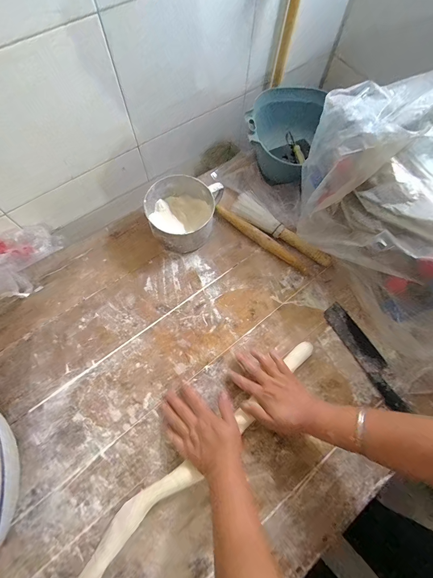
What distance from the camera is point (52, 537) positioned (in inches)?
16.89

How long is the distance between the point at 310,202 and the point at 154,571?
0.656m

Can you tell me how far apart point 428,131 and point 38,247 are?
787 millimetres

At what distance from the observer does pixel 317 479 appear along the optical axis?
46.9cm

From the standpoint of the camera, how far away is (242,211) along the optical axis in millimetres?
623

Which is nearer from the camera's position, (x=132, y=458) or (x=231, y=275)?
(x=132, y=458)

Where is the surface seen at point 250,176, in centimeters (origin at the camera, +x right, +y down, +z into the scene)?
(8.5, -27.9, 67.3)

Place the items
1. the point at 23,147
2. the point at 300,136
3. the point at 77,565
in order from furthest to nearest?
the point at 300,136
the point at 23,147
the point at 77,565

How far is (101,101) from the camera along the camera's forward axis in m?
0.521

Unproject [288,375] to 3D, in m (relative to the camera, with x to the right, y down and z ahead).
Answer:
(0.129, 0.155, 0.488)

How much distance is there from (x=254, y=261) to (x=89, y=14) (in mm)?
495

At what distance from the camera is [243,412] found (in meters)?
0.474

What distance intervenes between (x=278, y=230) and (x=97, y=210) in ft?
1.599

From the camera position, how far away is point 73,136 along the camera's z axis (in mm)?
556

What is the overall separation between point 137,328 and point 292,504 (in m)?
0.415

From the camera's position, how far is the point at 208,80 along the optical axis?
640 mm

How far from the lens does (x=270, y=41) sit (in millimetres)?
645

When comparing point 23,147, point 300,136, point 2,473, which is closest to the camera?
point 2,473

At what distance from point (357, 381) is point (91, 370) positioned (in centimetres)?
51.4

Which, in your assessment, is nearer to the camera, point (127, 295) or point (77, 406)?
point (77, 406)

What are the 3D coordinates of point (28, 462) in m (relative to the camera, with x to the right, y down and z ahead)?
(-0.320, 0.295, 0.461)

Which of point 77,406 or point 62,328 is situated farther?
point 62,328

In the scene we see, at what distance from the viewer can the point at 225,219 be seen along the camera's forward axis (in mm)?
642
